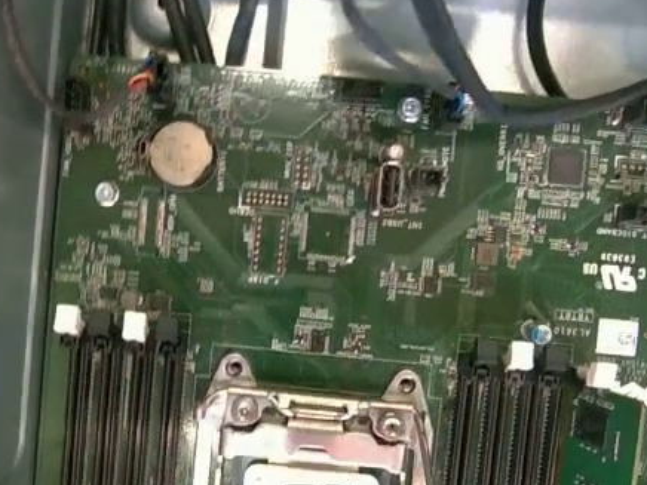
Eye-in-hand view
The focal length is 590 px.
* **depth at point x=392, y=279:** 19.1 cm
* **the cover seen at x=310, y=418 / the green motherboard seen at x=316, y=233 distance:** 5.9 cm
* **the cover seen at x=310, y=418 distance from lens:** 18.2 cm
* **distance from camera to point x=120, y=235:** 18.7 cm
* **point x=506, y=423 depth (from camera):** 18.8 cm
* **viewer distance to the green motherboard seen at x=316, y=233:** 19.0 cm
* **point x=558, y=343 camera depth:** 19.2 cm
